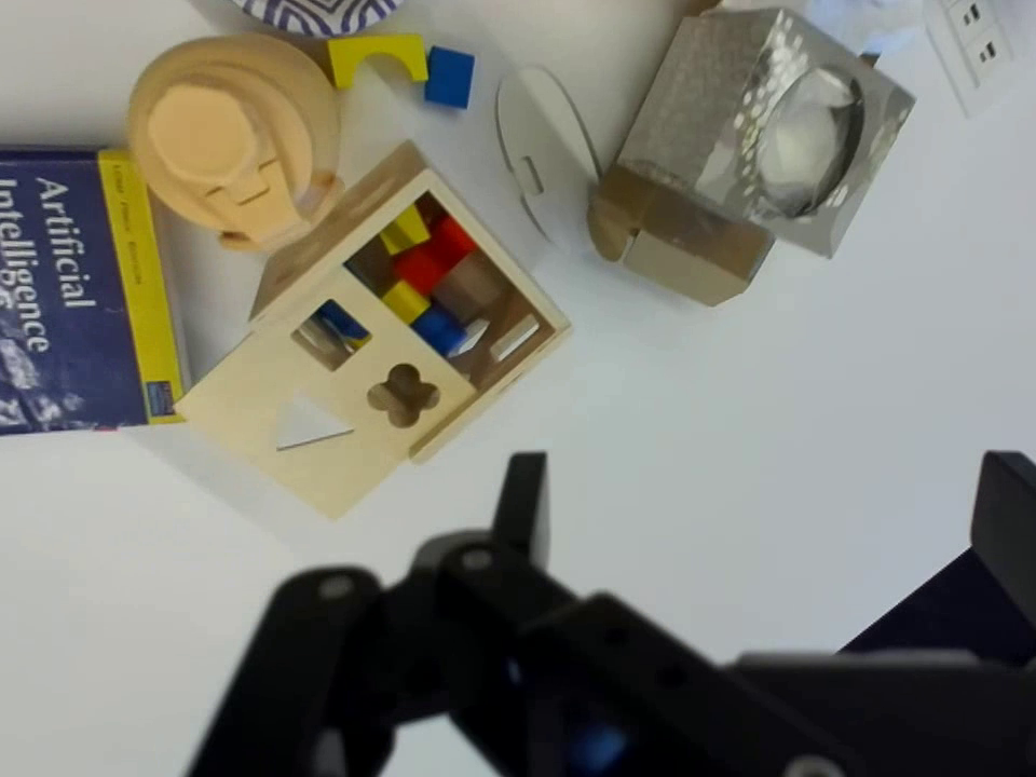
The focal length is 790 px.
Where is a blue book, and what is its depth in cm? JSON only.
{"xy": [23, 291], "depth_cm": 47.9}
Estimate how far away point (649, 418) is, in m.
0.695
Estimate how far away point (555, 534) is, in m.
0.715
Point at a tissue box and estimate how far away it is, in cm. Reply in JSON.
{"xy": [745, 130], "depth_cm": 45.8}
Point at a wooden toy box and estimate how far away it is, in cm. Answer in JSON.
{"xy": [345, 231], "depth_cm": 45.5}
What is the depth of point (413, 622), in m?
0.111
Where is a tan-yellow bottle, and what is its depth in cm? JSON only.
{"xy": [228, 141], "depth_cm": 31.8}
